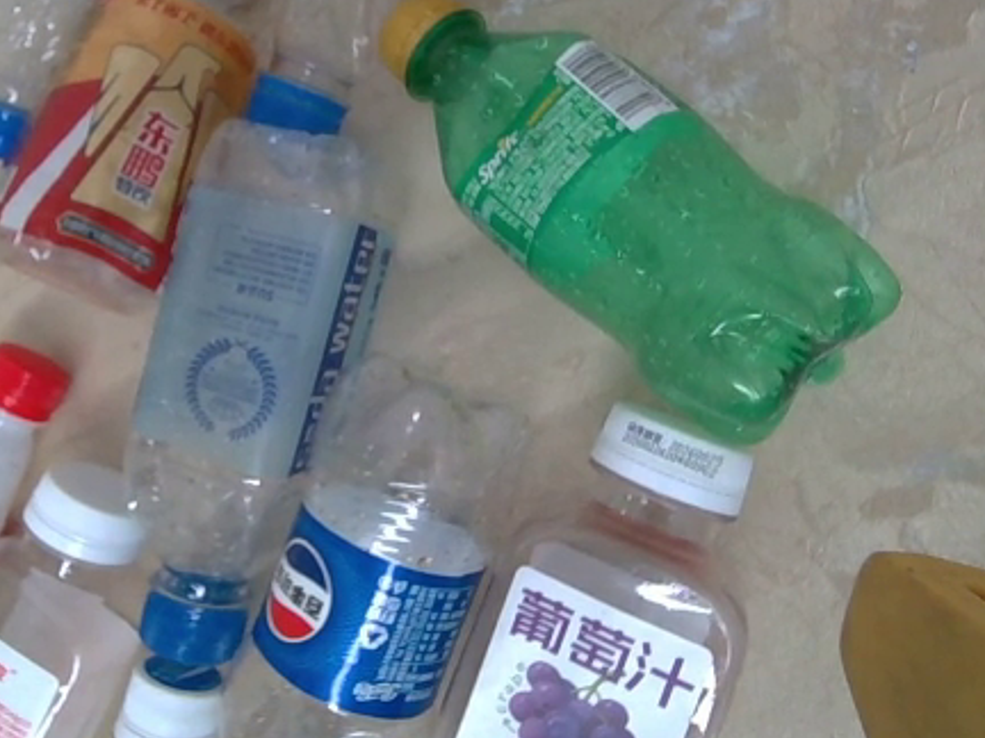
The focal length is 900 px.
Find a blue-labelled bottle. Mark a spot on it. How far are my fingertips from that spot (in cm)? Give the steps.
Where the fingertips would meet: at (397, 593), depth: about 9.4 cm
Blue-labelled bottle: at (283, 253), depth: about 25.4 cm
Forward = object depth - fingertip depth = 25.4 - 9.4 = 16.0 cm
Right of the fingertips: about -3.1 cm
Down from the fingertips: about -3.8 cm
Total distance = sqrt(forward^2 + right^2 + down^2) = sqrt(16.0^2 + (-3.1)^2 + (-3.8)^2) = 16.7 cm
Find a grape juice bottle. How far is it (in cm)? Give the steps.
Location: (596, 673)
Edge pixels: (486, 602), (730, 694)
Span in pixels = sqrt((730 - 486)^2 + (694 - 602)^2) = 261 px
Physical span: about 6.3 cm
Distance = focal length * physical span / span in pixels = 900 * 6.3 / 261 = 21.7 cm
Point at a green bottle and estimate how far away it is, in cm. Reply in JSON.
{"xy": [728, 281], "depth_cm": 20.5}
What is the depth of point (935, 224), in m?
0.250
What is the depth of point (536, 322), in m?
0.284
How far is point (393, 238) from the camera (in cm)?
29.1
